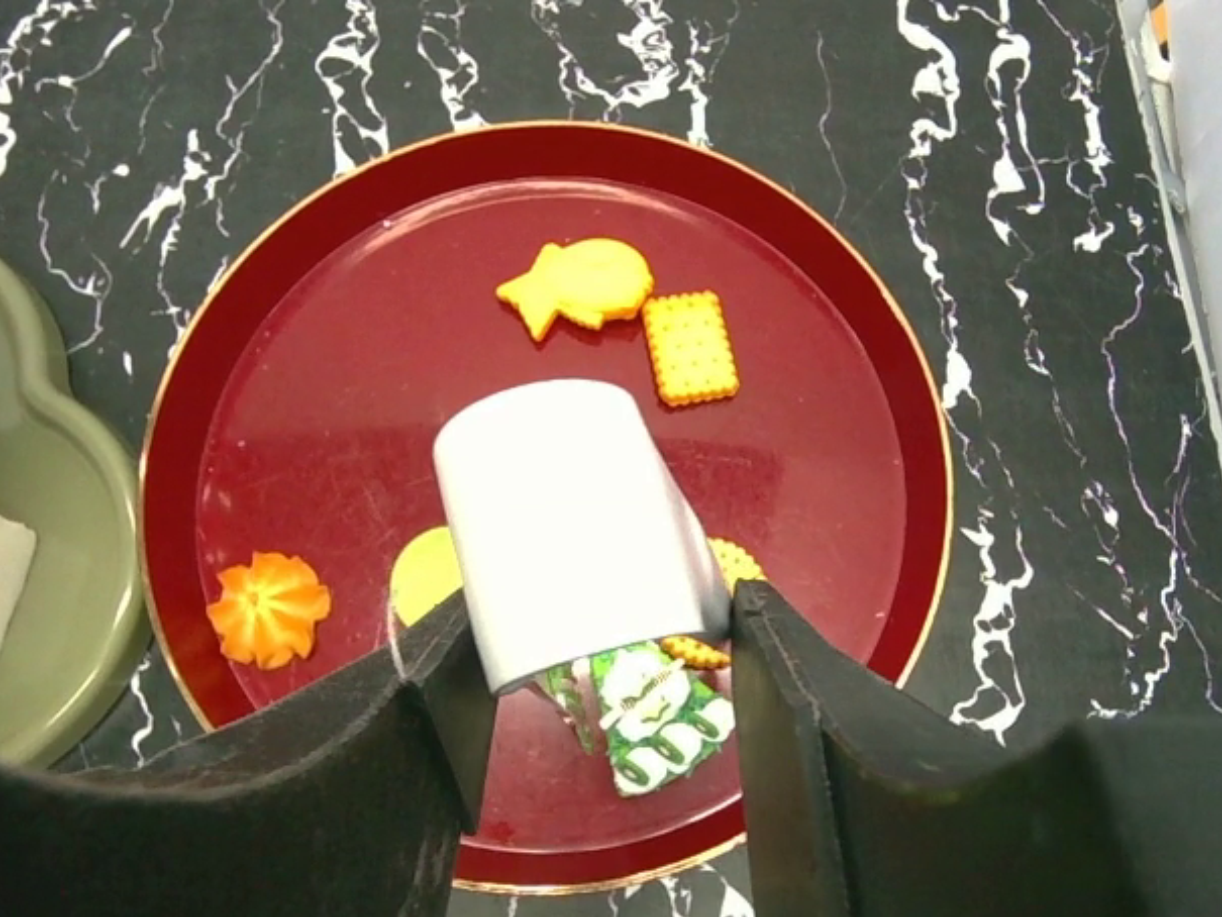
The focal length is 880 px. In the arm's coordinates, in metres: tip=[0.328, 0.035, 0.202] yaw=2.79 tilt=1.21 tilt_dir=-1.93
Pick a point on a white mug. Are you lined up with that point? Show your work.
White mug: at (584, 554)
Going straight down, the gripper lands at: (613, 597)
Gap right in the picture ~ -0.004 m
Gap up in the picture ~ -0.001 m
Picture right, in the arm's axes = (cos(yaw), sin(yaw)) = (cos(2.79), sin(2.79)) = (-0.939, 0.344)
Picture up, in the arm's axes = (-sin(yaw), cos(yaw)) = (-0.344, -0.939)
Move = gap right * picture right + gap up * picture up = -0.004 * (-0.939, 0.344) + (-0.001) * (-0.344, -0.939) = (0.004, 0.000) m
New position = tip + move = (0.328, 0.035) + (0.004, 0.000) = (0.332, 0.035) m
Distance to move = sqrt(0.004**2 + 0.000**2) = 0.004 m
Lined up (within 0.02 m)? 0.004 < 0.02, so yes
